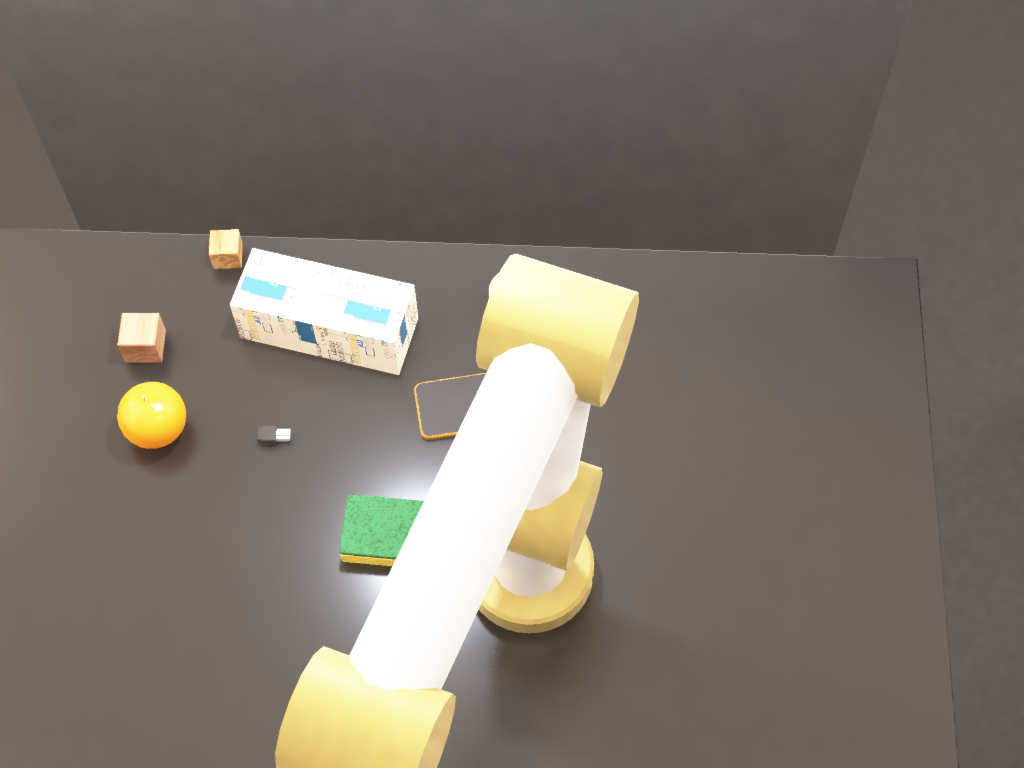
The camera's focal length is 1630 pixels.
what's the real distance the cube at (141, 337) to the box at (325, 311)
=> around 0.21 meters
What's the z-distance of the spot at pixel (361, 312) from the camera?
=> around 1.78 meters
distance from camera to the plug at (272, 435)?
=> around 1.78 meters
Given the cube at (141, 337) and the spot at pixel (518, 26), return the one closer to the camera.
=> the cube at (141, 337)
Which of the two, the box at (325, 311) or the spot at pixel (371, 100), is further from the camera?
=> the spot at pixel (371, 100)
Relative to the camera, is the spot at pixel (366, 504) farther off than the spot at pixel (587, 36)? (Y/N)
=> N
